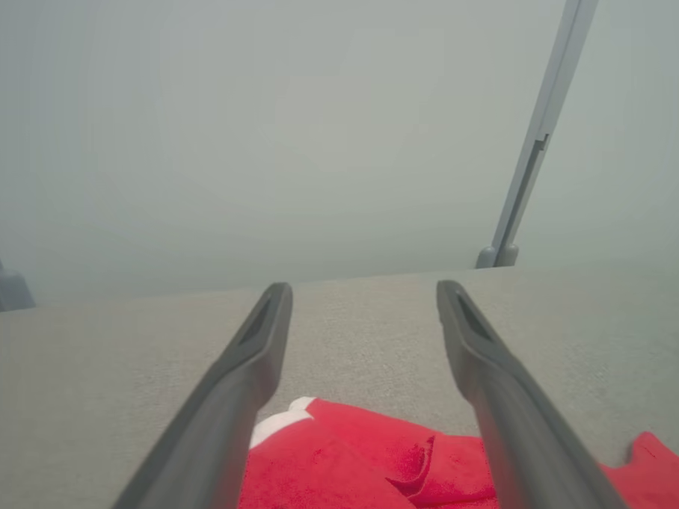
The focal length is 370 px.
<question>Is the distance from the camera to the spot at pixel (52, 191) greater than the distance to the spot at pixel (546, 280)? Answer yes or no.</question>
<answer>Yes.</answer>
<question>If I'm looking through this camera, how far away is the spot at pixel (200, 401) (cm)?</question>
<answer>7.1 centimetres.</answer>
<question>Find the distance between the spot at pixel (140, 118) and the camera. Give it in cm.</question>
<answer>57.0 centimetres.</answer>
<question>I want to know how far the spot at pixel (311, 196) is from the camera. Give it in cm.</question>
<answer>69.0 centimetres.</answer>
<question>Tell me the distance from the camera to the spot at pixel (267, 7). Give it in cm.</question>
<answer>53.2 centimetres.</answer>
<question>Quick check: how far is the spot at pixel (267, 7) from the spot at pixel (311, 196) (cm)?</question>
<answer>29.4 centimetres.</answer>
<question>Say the depth of the spot at pixel (87, 346). Give it in cm.</question>
<answer>33.4 centimetres.</answer>
